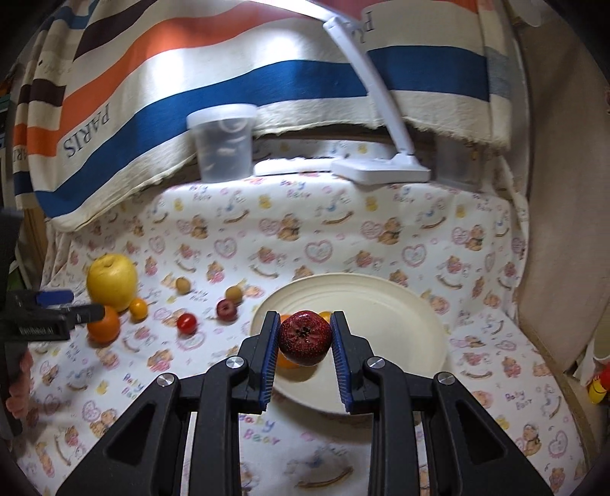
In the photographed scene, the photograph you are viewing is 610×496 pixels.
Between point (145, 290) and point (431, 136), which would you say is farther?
point (145, 290)

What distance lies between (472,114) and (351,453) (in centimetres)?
35.1

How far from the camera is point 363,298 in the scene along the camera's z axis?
0.938ft

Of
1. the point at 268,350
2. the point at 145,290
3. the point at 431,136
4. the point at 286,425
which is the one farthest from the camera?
the point at 145,290

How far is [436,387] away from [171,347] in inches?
10.01

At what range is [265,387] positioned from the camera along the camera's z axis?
0.07 meters

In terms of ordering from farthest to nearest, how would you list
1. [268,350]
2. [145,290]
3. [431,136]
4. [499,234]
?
[145,290], [431,136], [499,234], [268,350]

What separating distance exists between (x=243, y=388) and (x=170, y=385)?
0.03 meters

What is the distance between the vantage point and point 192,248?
333 millimetres

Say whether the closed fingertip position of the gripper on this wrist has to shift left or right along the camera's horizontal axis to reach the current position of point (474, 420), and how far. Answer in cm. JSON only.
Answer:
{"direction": "right", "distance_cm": 5.0}

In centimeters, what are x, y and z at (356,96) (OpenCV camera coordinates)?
(8.5, -26.5, 31.4)

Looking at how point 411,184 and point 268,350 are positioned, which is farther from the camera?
point 411,184

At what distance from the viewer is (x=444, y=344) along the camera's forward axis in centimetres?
18.4

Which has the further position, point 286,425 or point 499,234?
point 499,234

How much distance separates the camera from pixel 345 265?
1.044ft

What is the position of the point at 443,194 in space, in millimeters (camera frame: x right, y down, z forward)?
(184, -83, 265)

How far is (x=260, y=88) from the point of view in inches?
11.01

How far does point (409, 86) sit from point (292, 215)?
22.9 cm

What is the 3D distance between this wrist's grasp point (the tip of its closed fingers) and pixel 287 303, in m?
0.15

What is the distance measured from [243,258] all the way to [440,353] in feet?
0.91

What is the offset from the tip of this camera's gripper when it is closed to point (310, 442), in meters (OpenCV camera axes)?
(0.003, 0.102, 0.006)

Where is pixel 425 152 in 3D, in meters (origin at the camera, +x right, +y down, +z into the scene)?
(0.186, -0.163, 0.302)

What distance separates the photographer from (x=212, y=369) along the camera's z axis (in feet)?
0.24

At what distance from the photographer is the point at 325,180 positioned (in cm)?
28.1

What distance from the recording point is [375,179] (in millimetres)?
259

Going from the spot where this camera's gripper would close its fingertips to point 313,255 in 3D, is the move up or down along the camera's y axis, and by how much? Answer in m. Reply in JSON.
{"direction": "up", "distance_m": 0.038}

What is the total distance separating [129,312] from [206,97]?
13.98 inches
